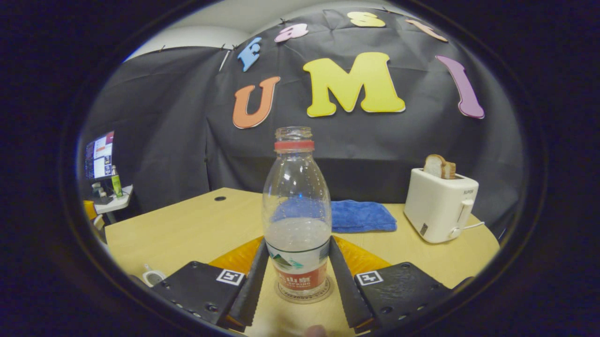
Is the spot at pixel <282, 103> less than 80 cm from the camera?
yes
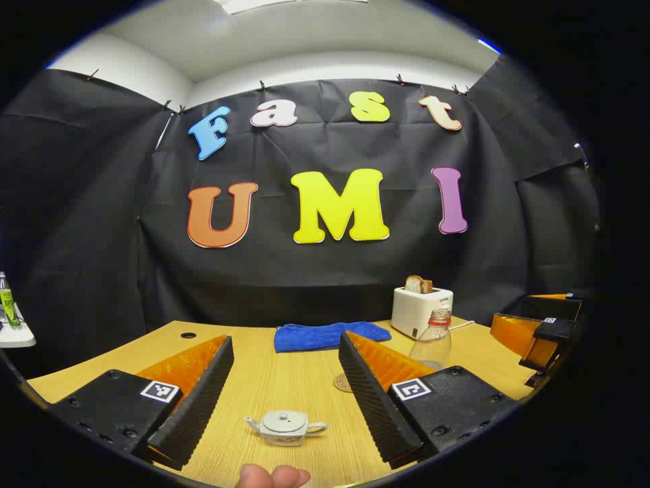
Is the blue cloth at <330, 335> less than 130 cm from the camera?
yes
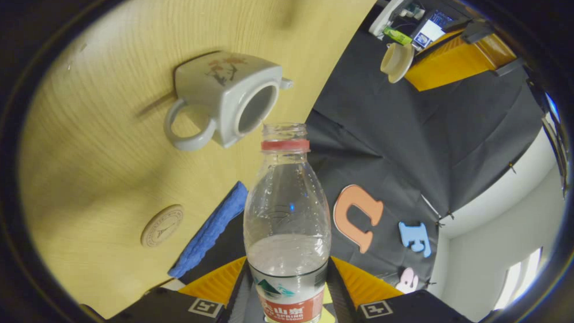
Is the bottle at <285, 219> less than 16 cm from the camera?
yes
